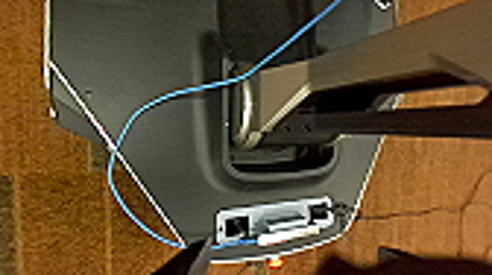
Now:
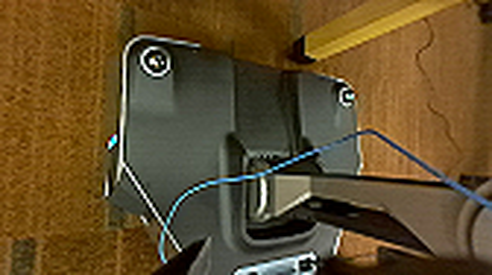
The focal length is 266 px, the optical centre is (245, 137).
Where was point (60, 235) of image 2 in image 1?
[37, 174]
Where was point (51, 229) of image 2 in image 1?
[27, 167]
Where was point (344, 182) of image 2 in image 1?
[362, 48]
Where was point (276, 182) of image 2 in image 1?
[262, 80]
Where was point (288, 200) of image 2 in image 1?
[278, 104]
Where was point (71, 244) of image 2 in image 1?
[52, 184]
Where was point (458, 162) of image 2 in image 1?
out of view
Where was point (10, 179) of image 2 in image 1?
out of view
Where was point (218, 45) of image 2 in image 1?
out of view
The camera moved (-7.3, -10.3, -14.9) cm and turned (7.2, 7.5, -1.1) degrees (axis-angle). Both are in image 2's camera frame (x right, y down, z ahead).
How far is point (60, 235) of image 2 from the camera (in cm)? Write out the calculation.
Match in image 1: (37, 174)
Lens distortion: small
Without the rotation = (37, 174) rotated by (-7.2, -7.5, 1.1) degrees = (-34, 211)
Shift in x = -34 - 60 = -94 px
Pixels from centre = -34 - 245 = -279 px
Depth = (focal length · move right - pixels from centre · move ahead) / shift = (266 · (-7.3) - (-279) · (-14.9)) / (-94) = (-1941.8 - 4157.1) / (-94) = -6098.9 / (-94) = 64.9 cm
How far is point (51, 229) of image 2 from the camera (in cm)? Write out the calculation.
Match in image 1: (27, 167)
Lens distortion: small
Without the rotation = (27, 167) rotated by (-7.2, -7.5, 1.1) degrees = (-46, 203)
Shift in x = -46 - 51 = -97 px
Pixels from centre = -46 - 245 = -291 px
Depth = (focal length · move right - pixels from centre · move ahead) / shift = (266 · (-7.3) - (-291) · (-14.9)) / (-97) = (-1941.8 - 4335.9) / (-97) = -6277.7 / (-97) = 64.7 cm
